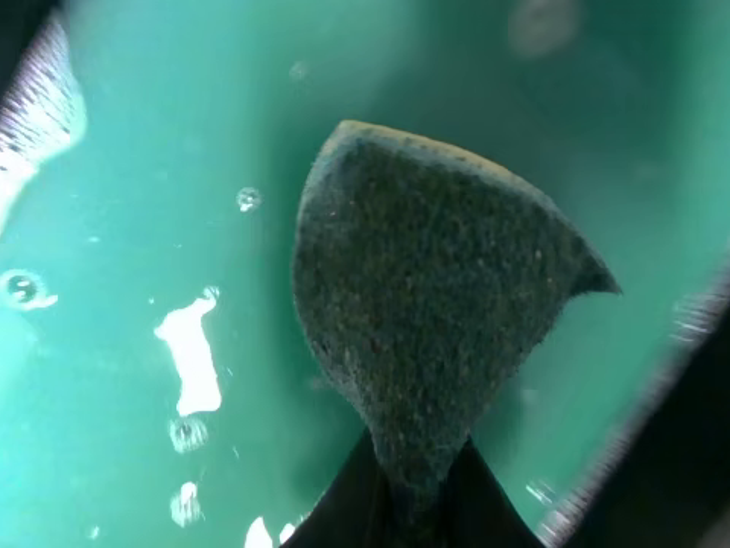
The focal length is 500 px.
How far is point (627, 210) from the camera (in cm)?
13.0
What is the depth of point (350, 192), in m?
0.083
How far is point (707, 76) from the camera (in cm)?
12.5
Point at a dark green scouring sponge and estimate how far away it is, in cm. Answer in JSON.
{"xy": [443, 261], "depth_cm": 7.7}
